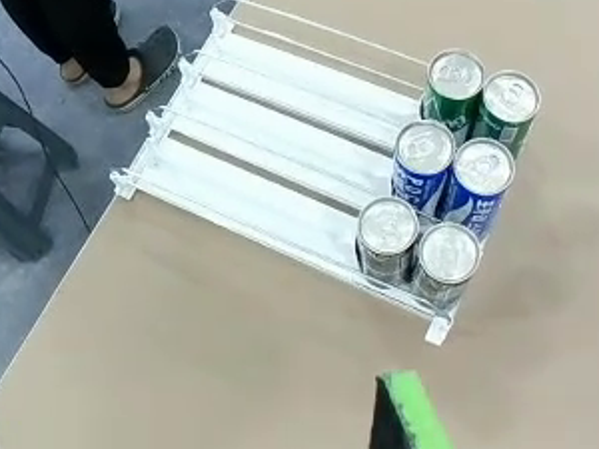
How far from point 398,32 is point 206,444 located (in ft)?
1.621

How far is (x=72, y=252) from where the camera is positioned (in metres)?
1.690

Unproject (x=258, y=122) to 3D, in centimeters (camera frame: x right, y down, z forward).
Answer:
(-4.4, -11.0, 77.7)

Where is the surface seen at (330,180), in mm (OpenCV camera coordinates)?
(33, -45, 749)

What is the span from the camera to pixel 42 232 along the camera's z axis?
167.6 cm

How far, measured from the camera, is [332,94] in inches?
30.76

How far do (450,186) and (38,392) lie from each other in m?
0.457

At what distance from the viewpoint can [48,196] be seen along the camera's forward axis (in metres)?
1.737

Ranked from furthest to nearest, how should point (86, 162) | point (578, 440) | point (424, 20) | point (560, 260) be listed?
point (86, 162) → point (424, 20) → point (560, 260) → point (578, 440)

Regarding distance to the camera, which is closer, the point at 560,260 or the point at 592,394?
the point at 592,394

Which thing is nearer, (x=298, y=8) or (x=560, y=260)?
(x=560, y=260)

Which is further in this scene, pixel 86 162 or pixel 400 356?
pixel 86 162

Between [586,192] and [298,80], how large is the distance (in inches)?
13.28

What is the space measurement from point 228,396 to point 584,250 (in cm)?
38.7

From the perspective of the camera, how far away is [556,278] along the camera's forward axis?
2.304 feet

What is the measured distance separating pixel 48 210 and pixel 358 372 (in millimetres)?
1260

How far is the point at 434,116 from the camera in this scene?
2.184 ft

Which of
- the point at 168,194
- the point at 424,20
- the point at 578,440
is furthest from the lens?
the point at 424,20

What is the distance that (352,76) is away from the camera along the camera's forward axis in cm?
79.0

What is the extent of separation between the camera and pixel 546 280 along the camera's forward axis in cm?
70.3

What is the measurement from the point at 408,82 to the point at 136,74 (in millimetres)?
1123

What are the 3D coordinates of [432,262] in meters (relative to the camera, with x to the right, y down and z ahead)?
(0.110, 0.032, 0.591)

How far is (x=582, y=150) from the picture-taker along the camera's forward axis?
743mm
